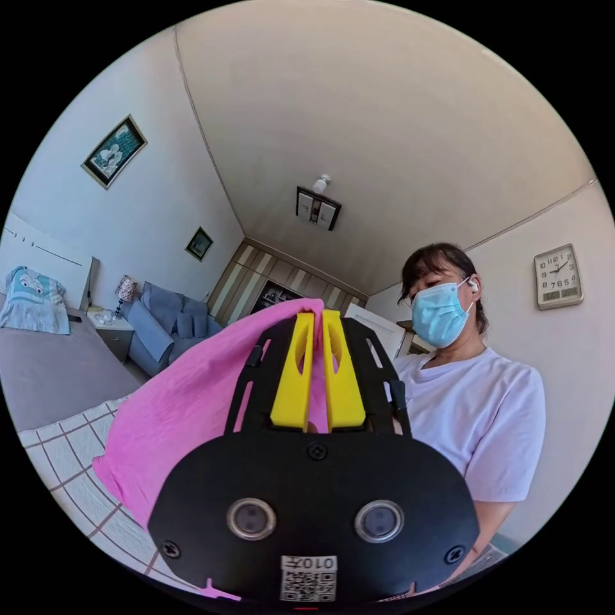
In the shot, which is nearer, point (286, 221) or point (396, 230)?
point (396, 230)

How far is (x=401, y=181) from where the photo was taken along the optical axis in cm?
155.7

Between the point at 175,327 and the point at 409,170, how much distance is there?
4246 millimetres

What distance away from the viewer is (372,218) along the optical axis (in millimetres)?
2434

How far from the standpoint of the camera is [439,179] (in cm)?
123.5

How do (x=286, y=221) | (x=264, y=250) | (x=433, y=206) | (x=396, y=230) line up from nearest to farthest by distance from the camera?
(x=433, y=206), (x=396, y=230), (x=286, y=221), (x=264, y=250)

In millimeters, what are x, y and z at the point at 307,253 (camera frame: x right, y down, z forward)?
(-49, -1611, 4628)

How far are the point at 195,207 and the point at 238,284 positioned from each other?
263.0 centimetres

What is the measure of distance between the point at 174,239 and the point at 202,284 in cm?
167.6

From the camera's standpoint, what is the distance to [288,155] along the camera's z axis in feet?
6.07

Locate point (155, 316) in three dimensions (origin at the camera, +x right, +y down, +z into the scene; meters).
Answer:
(-2.441, 0.033, 2.252)

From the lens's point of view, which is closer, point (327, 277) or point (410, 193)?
point (410, 193)

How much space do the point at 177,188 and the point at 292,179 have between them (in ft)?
5.95

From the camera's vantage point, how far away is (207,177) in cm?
233.9

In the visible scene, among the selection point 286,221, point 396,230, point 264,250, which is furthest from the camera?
point 264,250

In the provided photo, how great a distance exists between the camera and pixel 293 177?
224.5 centimetres

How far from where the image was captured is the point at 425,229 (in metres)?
2.04

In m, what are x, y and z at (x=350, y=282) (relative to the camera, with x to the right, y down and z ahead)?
(1.202, -0.930, 5.133)

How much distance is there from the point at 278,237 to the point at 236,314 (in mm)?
2356

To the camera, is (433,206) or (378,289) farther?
(378,289)

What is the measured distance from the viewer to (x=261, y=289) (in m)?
5.10

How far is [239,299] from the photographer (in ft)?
15.89

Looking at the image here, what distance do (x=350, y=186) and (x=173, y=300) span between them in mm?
3534
